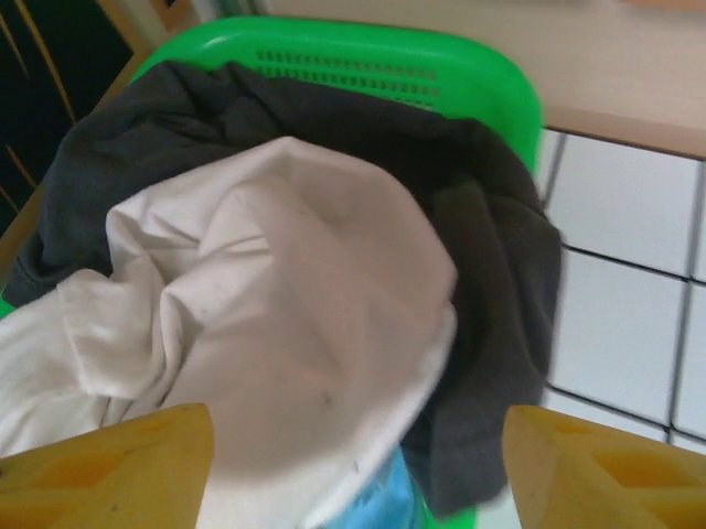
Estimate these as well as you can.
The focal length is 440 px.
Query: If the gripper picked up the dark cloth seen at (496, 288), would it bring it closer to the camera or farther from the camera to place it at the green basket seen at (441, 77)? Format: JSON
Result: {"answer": "farther"}
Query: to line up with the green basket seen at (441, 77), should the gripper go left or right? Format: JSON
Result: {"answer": "right"}
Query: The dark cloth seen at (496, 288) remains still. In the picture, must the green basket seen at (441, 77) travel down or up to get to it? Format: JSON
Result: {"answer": "down"}
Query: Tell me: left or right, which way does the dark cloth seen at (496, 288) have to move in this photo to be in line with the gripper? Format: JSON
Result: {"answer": "left"}
